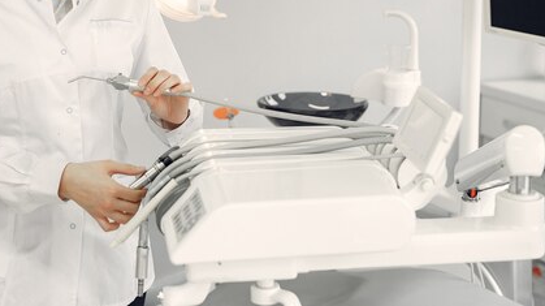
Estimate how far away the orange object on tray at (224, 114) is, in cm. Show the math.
Endpoints: (212, 112), (239, 114)
True size ≈ 5.5 cm
Apparent size = √((239 − 212)² + (114 − 112)²) = 27 px
Focal length ≈ 1050 px
Distance from the camera = focal length × true size ÷ apparent size = 1050 × 5.5 ÷ 27 = 213.9 cm
